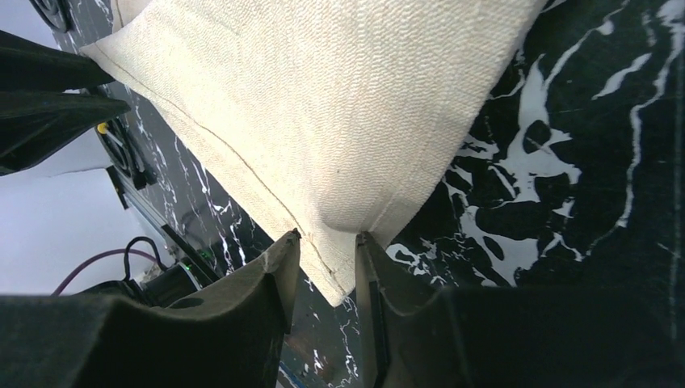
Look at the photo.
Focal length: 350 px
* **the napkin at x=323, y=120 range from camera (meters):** 0.139
